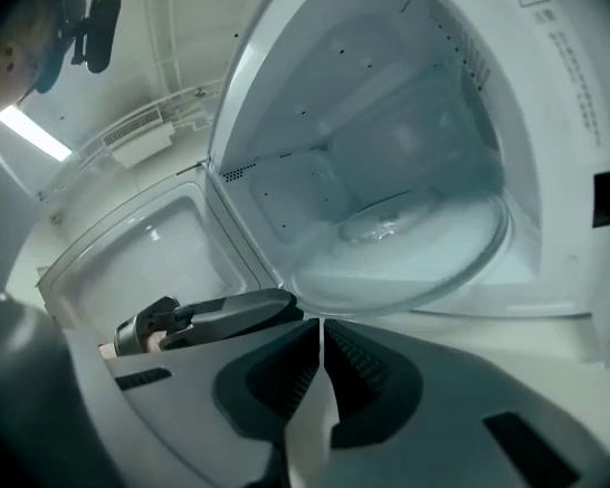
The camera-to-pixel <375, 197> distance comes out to 14.1 inches.
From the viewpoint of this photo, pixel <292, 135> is 10.1 inches away.
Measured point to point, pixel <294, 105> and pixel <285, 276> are 9.6 inches apart.
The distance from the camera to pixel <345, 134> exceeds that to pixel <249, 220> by 2.6 inches.
